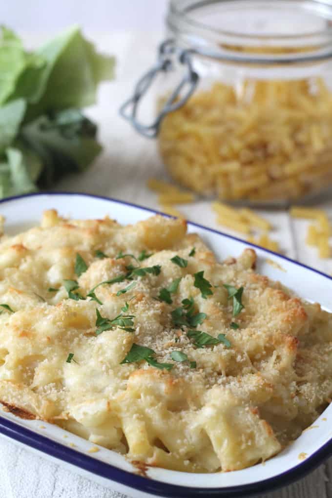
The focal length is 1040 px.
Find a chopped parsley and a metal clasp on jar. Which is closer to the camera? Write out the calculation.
Chopped parsley: pixel (145, 355), depth ≈ 38.9 cm
Metal clasp on jar: pixel (172, 98), depth ≈ 56.3 cm
Comparison: 38.9 < 56.3
Closer: chopped parsley
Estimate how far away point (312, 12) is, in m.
0.631
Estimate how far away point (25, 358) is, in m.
0.390
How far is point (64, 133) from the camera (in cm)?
60.6
